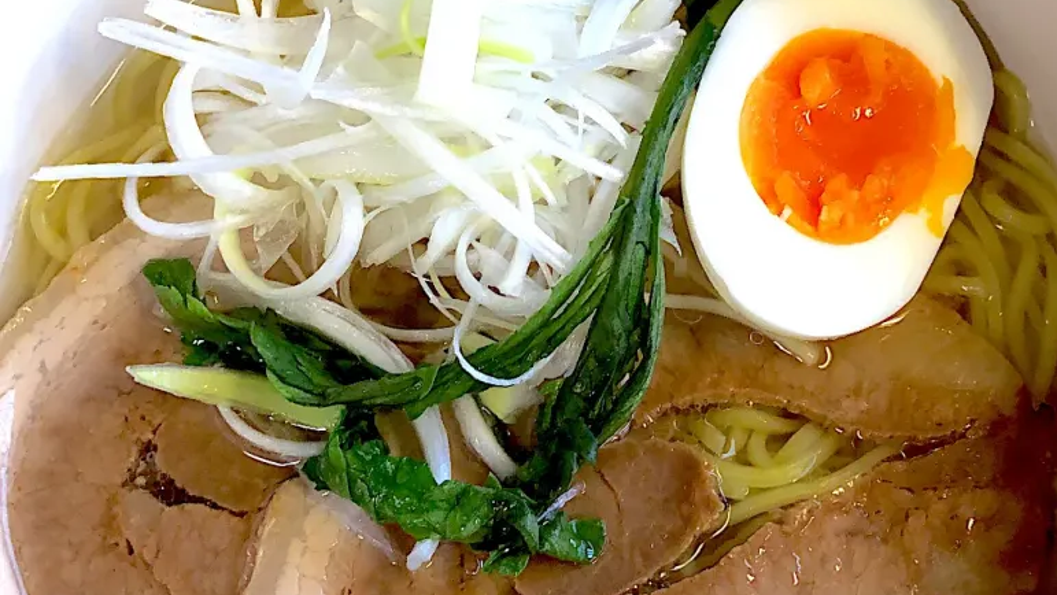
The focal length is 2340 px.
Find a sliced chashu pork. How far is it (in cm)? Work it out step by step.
Location: (853, 383)
Opposite edges: (657, 369), (1022, 383)
Span in pixels = √((1022 − 657)² + (383 − 369)²) = 365 px
Physical span ≈ 5.1 cm
Depth = focal length × physical span / span in pixels = 2340 × 5.1 / 365 = 32.7 cm
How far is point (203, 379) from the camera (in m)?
0.317
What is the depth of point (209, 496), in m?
0.318
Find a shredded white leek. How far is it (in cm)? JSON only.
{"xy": [406, 114], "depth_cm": 31.9}
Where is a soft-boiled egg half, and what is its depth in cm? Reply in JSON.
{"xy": [832, 144], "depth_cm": 33.4}
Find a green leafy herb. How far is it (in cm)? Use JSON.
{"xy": [577, 300], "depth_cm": 31.6}
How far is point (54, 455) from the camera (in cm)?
32.0
